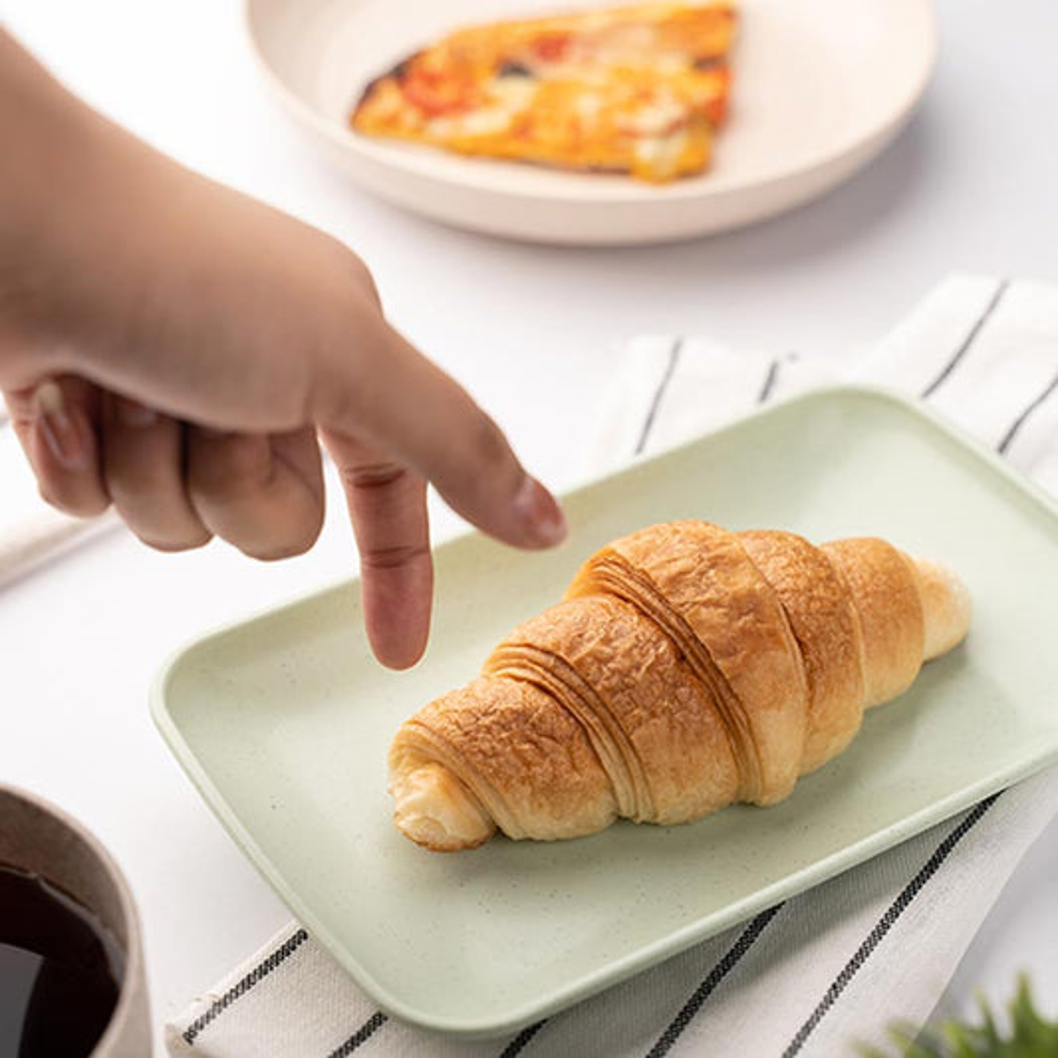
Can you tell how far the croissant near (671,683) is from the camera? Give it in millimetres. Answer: ~534 millimetres
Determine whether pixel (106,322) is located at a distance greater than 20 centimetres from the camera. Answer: Yes
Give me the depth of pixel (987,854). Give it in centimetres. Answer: ~53.5 centimetres
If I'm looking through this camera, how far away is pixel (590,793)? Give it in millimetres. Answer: ~529 millimetres
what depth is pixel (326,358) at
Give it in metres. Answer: ~0.439 metres
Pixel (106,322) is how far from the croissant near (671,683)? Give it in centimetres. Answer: ~16.7 centimetres
